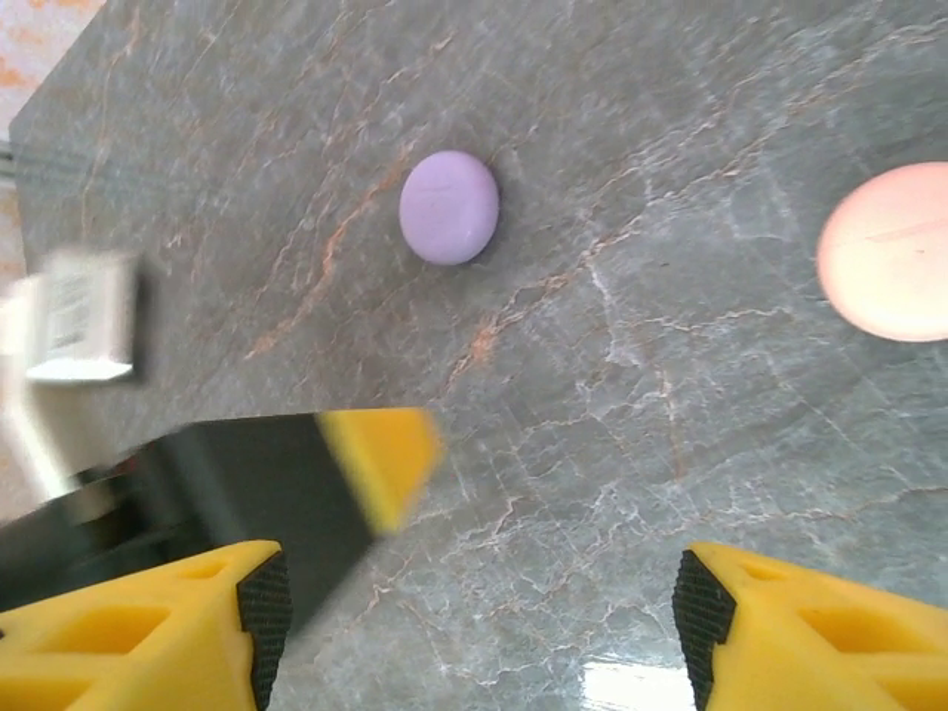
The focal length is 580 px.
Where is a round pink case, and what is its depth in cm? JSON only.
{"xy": [889, 270], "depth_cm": 15.9}
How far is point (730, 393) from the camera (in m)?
0.204
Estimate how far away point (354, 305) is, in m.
0.311
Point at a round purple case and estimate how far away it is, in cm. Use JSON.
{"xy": [449, 208], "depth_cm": 24.6}
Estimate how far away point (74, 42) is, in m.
0.500
